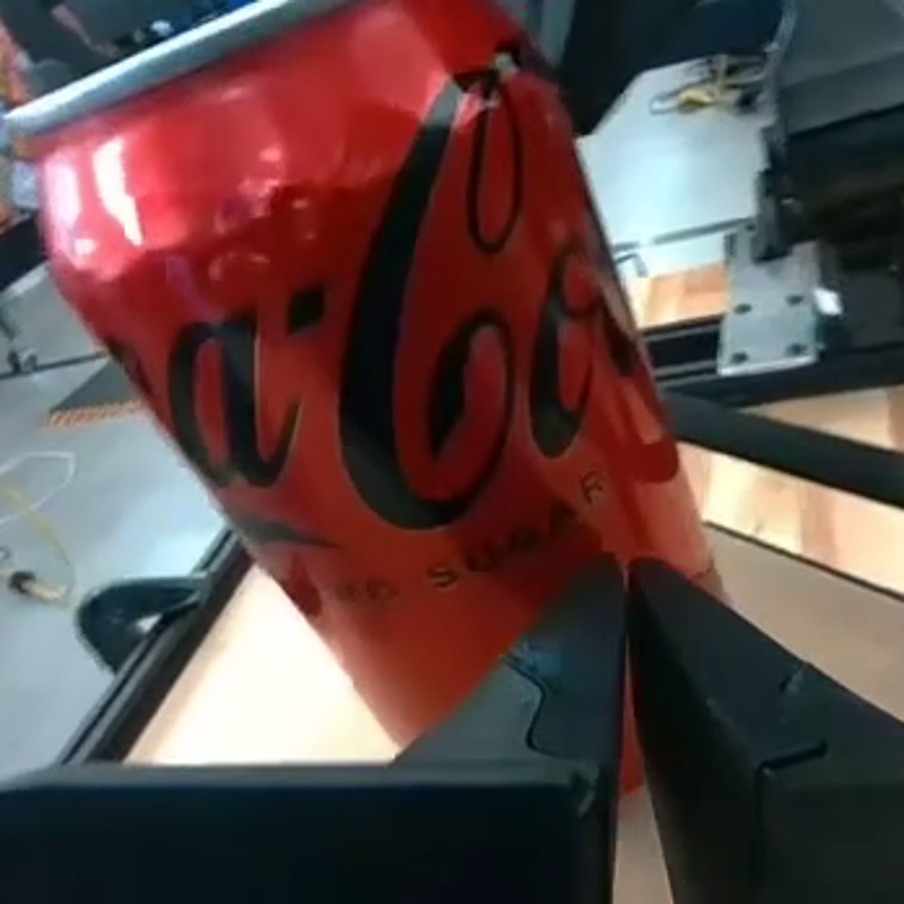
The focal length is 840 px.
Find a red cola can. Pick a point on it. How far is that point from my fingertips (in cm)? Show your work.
Where the fingertips would meet: pixel (625, 591), depth: about 11.0 cm
Red cola can: pixel (328, 255), depth: about 9.4 cm
Forward = object depth - fingertip depth = 9.4 - 11.0 = -1.6 cm
Right of the fingertips: about -3.5 cm
Down from the fingertips: about -4.0 cm
Straight-line distance = sqrt(forward^2 + right^2 + down^2) = sqrt((-1.6)^2 + (-3.5)^2 + (-4.0)^2) = 5.6 cm
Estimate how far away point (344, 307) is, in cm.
9.7
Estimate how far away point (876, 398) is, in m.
0.427
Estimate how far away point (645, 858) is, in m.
0.131
